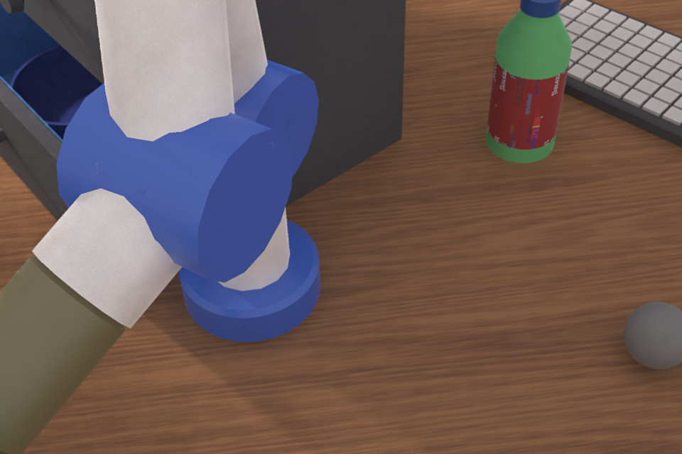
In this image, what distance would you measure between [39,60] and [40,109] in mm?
46

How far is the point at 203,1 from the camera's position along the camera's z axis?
413mm

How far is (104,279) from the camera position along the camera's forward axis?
42.0 centimetres

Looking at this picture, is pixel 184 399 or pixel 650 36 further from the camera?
pixel 650 36

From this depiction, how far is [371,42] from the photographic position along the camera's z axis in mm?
713

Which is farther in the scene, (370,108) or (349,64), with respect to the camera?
(370,108)

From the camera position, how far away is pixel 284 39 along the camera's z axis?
0.650m

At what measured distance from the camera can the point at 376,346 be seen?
0.659 m

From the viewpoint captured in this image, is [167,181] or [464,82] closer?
[167,181]

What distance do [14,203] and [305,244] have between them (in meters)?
0.258

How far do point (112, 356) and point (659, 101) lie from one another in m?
0.503

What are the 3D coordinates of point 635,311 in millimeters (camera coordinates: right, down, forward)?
(198, 57, 631)

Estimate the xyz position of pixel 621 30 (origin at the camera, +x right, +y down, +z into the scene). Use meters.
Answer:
(0.265, -0.186, 0.887)

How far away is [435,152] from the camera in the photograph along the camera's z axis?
798 mm

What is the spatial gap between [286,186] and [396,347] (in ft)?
0.748

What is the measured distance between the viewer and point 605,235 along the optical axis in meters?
0.727

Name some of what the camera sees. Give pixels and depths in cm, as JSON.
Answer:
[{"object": "bottle", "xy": [528, 82], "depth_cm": 72.7}]

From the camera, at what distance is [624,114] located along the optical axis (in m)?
0.814
